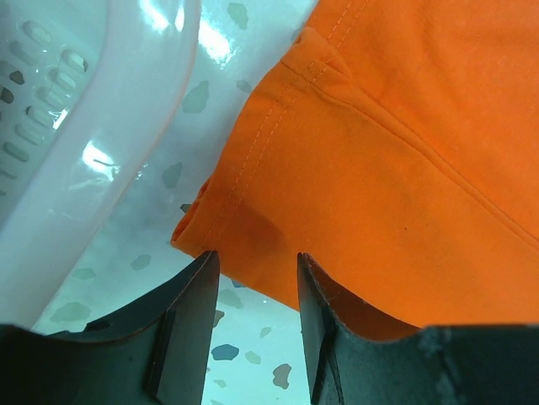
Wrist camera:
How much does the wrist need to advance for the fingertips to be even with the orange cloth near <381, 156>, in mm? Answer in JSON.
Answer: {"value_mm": 49}
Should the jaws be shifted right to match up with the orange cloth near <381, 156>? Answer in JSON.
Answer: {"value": true}
